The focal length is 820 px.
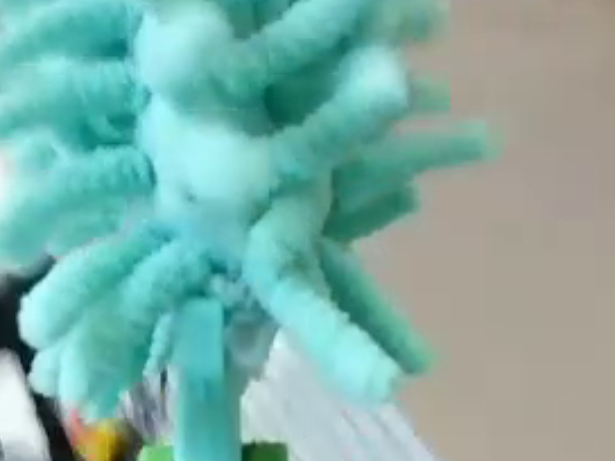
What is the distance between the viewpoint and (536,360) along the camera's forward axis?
0.695 metres

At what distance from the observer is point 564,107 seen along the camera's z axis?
75.8 centimetres

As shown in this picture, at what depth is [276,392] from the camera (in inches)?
41.61

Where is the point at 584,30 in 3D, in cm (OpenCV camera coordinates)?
(27.8, -19.8, 76.8)

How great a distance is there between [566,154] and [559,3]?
0.172 metres

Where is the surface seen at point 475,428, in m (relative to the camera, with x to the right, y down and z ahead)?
(0.155, 0.176, 0.713)

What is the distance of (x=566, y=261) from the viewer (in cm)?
70.8

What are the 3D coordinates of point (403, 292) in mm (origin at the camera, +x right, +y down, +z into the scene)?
(97, 62, 816)

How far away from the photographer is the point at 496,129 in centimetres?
80.2

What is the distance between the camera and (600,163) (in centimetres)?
71.5

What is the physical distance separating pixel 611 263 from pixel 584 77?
0.617ft

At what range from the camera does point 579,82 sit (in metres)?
0.755

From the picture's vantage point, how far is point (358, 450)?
0.918 metres

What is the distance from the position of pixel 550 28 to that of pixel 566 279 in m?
0.264

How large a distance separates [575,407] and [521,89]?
0.321 m

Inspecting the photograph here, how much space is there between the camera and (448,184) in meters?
0.823
